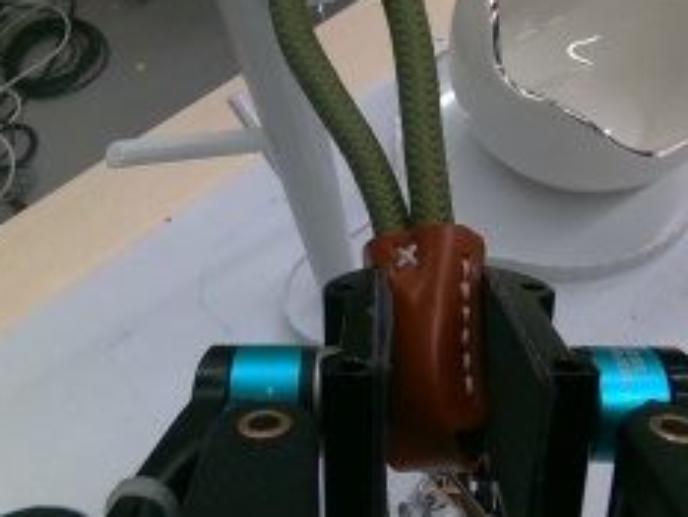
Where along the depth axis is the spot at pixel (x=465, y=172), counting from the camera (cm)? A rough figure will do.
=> 34
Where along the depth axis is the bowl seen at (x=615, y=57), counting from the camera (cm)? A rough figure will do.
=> 33
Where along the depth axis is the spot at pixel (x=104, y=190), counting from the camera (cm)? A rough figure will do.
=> 41
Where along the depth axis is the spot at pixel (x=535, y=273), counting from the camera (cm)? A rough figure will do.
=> 31
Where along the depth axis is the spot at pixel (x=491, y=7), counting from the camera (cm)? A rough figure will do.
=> 26
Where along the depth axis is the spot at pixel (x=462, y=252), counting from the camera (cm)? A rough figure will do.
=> 10
